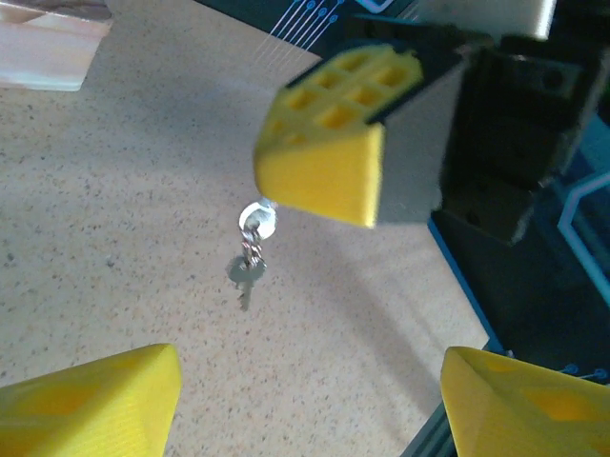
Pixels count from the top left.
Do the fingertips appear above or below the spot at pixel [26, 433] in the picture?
The fingertips appear above the spot at pixel [26, 433] in the picture.

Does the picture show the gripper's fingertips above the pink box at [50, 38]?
No.

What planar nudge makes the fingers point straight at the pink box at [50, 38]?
The offset is 8.1 inches to the left and 2.9 inches up.

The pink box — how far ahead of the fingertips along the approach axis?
Roughly 9.9 inches ahead of the tips.

